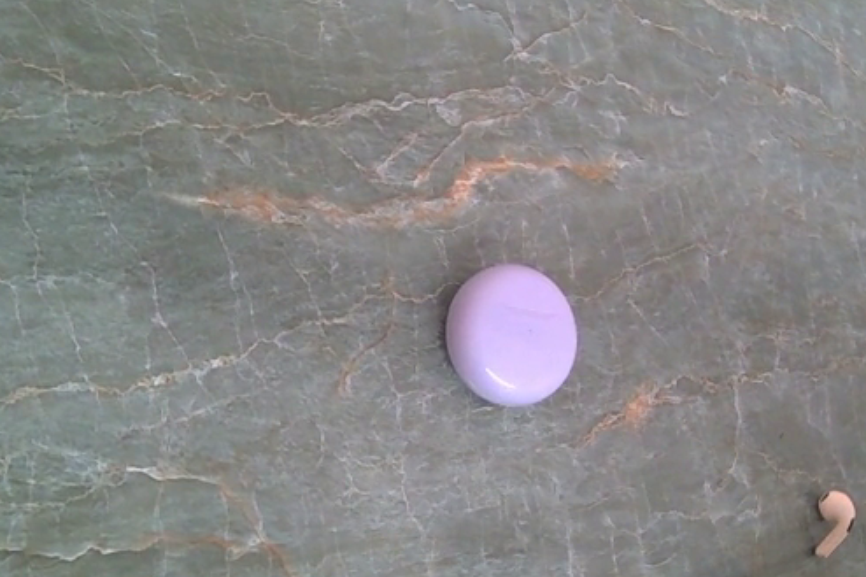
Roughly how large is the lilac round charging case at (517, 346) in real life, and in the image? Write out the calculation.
Real size ≈ 4.8 cm
Opposite edges: (480, 273), (543, 398)
Apparent size = √((543 − 480)² + (398 − 273)²) = 140 px
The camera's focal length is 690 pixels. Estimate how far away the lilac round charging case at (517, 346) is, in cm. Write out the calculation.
Depth = focal length × real size ÷ apparent size = 690 × 4.8 ÷ 140 = 23.7 cm
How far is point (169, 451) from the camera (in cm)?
19.1
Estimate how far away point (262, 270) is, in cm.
21.1
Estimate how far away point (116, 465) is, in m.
0.18
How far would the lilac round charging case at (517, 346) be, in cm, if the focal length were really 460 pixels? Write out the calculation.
Depth = focal length × real size ÷ apparent size = 460 × 4.8 ÷ 140 = 15.8 cm
